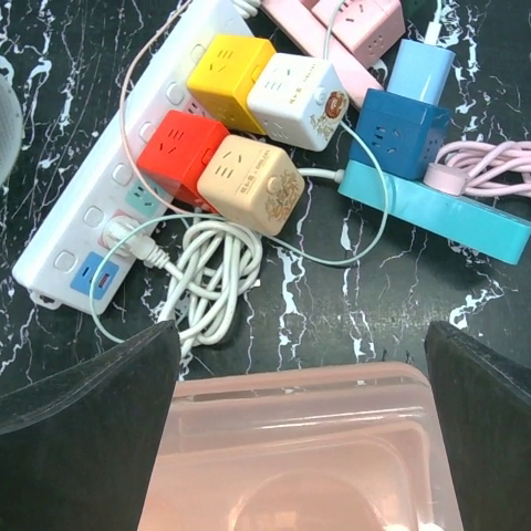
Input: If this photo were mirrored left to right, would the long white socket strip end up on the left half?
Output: no
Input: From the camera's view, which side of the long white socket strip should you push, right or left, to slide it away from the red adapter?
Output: right
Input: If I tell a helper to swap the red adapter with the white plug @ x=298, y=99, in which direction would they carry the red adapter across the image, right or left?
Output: right
